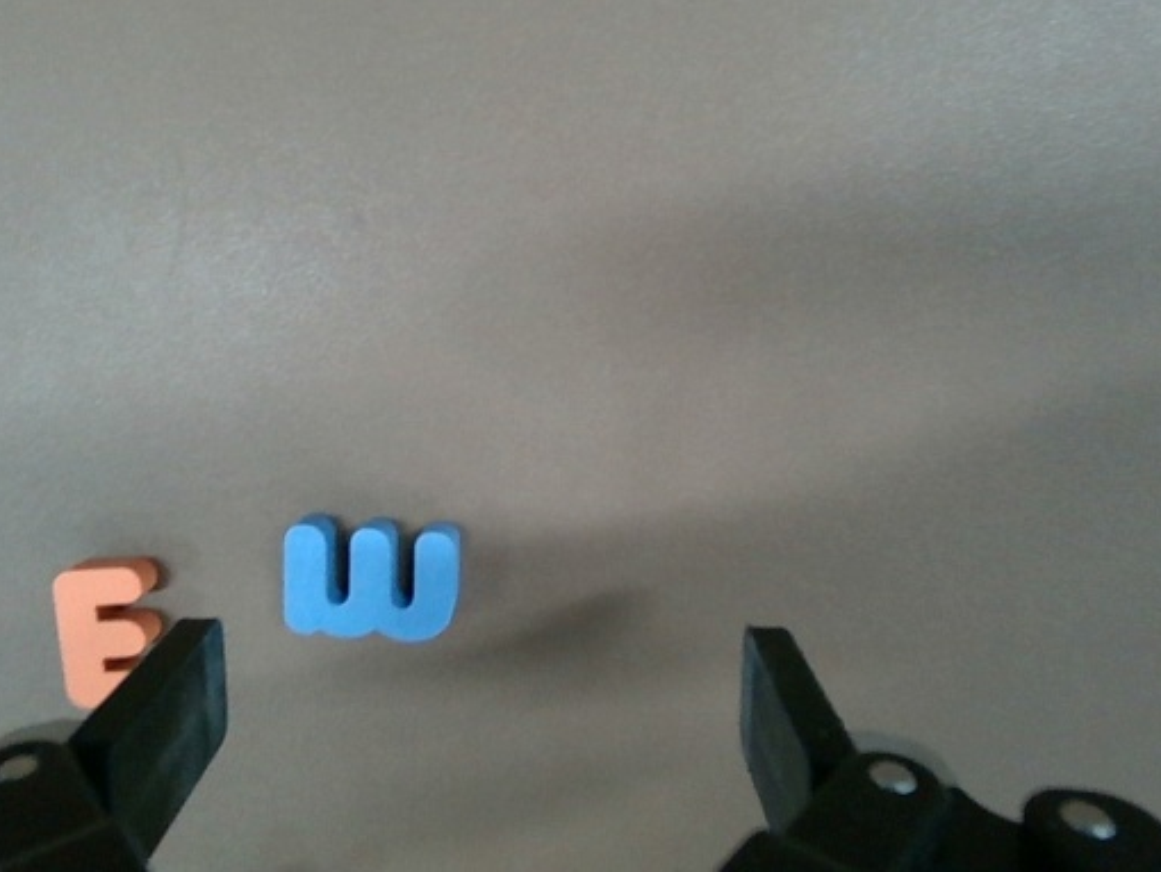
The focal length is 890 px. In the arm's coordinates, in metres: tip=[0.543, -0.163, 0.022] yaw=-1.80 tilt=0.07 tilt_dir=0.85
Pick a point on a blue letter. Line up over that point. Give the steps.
Blue letter: pixel (369, 577)
Where the gripper would land: (500, 611)
Gap right in the picture ~ -0.027 m
Gap up in the picture ~ 0.010 m
Picture right, in the arm's axes = (cos(yaw), sin(yaw)) = (cos(-1.80), sin(-1.80)) = (-0.227, -0.974)
Picture up, in the arm's axes = (-sin(yaw), cos(yaw)) = (0.974, -0.227)
Move = gap right * picture right + gap up * picture up = -0.027 * (-0.227, -0.974) + 0.010 * (0.974, -0.227) = (0.016, 0.024) m
Goal = tip + move = (0.543, -0.163) + (0.016, 0.024) = (0.559, -0.139) m
Length of the move = sqrt(0.016**2 + 0.024**2) = 0.029 m
Lined up before moving (within 0.02 m)? 0.029 >= 0.02, so no
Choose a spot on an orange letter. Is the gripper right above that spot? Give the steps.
Orange letter: pixel (108, 629)
Where the gripper would land: (500, 611)
Gap right in the picture ~ -0.086 m
Gap up in the picture ~ -0.003 m
Picture right, in the arm's axes = (cos(yaw), sin(yaw)) = (cos(-1.80), sin(-1.80)) = (-0.227, -0.974)
Picture up, in the arm's axes = (-sin(yaw), cos(yaw)) = (0.974, -0.227)
Move = gap right * picture right + gap up * picture up = -0.086 * (-0.227, -0.974) + (-0.003) * (0.974, -0.227) = (0.017, 0.084) m
Goal = tip + move = (0.543, -0.163) + (0.017, 0.084) = (0.560, -0.079) m
Length of the move = sqrt(0.017**2 + 0.084**2) = 0.086 m
Lined up (within 0.02 m)? 0.086 >= 0.02, so no
